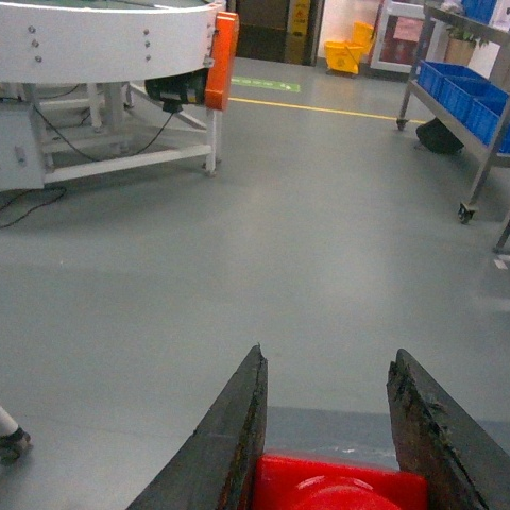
How far is the red block seen at (337, 483) from where the fingertips are in inches? Number only.
1.2
